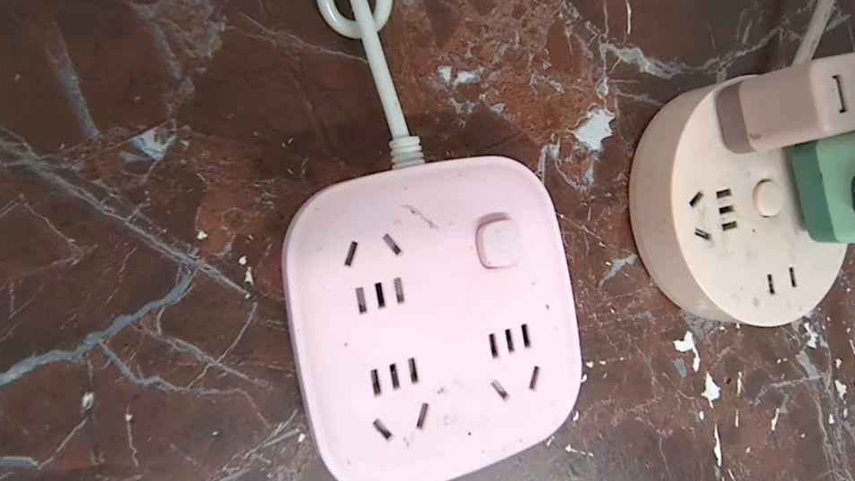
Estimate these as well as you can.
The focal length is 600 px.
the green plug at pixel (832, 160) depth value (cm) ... 24
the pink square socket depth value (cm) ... 20
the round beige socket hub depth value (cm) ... 25
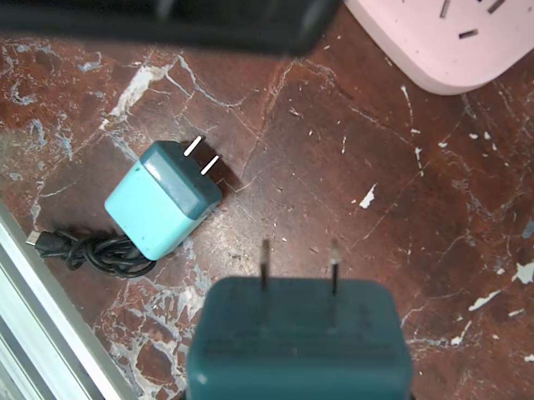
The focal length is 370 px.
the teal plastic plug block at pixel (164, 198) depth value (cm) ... 18
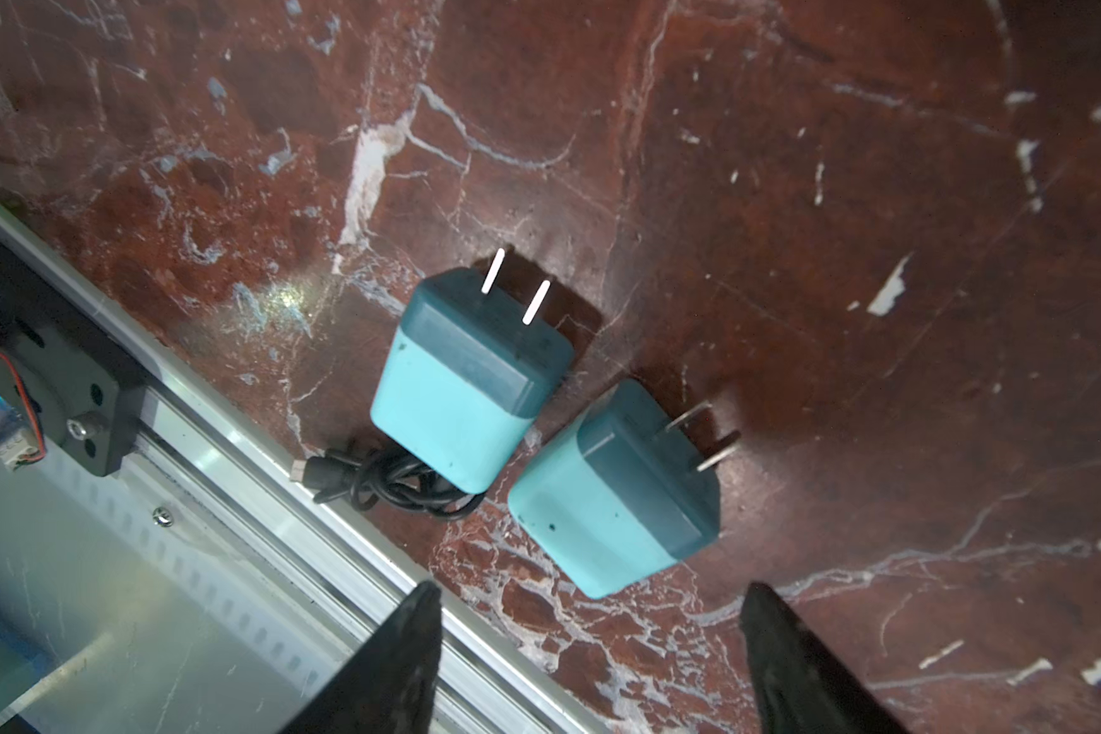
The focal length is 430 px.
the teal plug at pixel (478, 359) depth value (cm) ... 10
